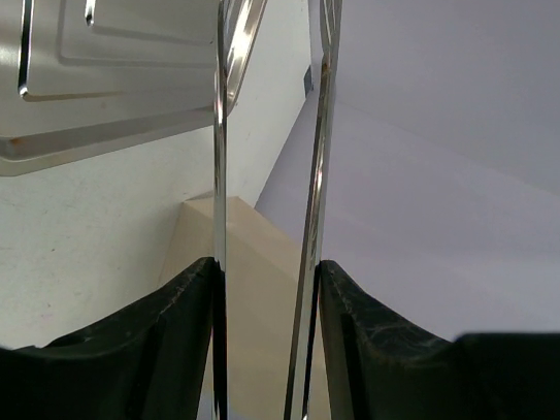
So how far away from us is the surface at (421, 406) in this picture?
Answer:
~49 mm
Between the surface at (403, 10) and the surface at (417, 264), what's closest to the camera?
Answer:
the surface at (403, 10)
does the surface at (438, 94) exceed 1000 mm in distance from the camera
Answer:
nope
Distance of the surface at (433, 206) from the lens?
Answer:
~941 mm
Compute the depth of the surface at (336, 364) in camera coordinates.
Answer:
~103 mm
For this image, determine the depth of the surface at (260, 176).
Answer:
~867 mm
Compute the norm of the vector from the surface at (438, 94) to the surface at (403, 10).
Answer:
~232 mm
